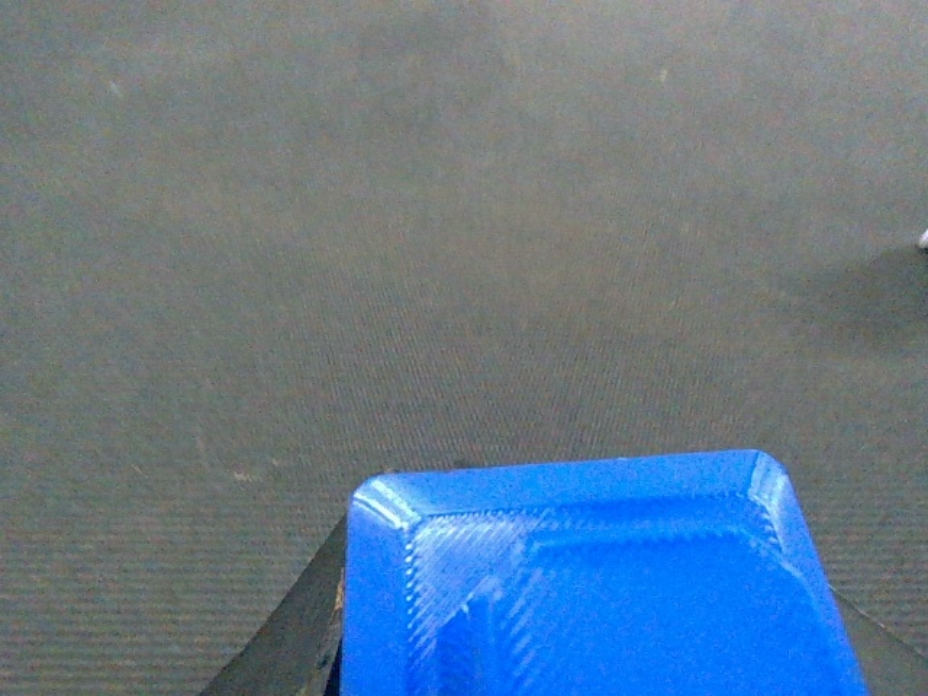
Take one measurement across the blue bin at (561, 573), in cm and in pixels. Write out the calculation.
Actual span ≈ 5.1 cm
Endpoints: (347, 573), (822, 573)
Span in the image = 822 - 347 = 475 px
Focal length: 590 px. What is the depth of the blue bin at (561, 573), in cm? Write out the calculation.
Depth = focal length × actual span / span in the image = 590 × 5.1 / 475 = 6.3 cm
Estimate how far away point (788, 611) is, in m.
0.059
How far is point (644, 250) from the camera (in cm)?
23.2
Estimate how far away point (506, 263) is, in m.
0.228
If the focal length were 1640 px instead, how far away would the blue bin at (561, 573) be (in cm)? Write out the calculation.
Depth = focal length × actual span / span in the image = 1640 × 5.1 / 475 = 17.6 cm
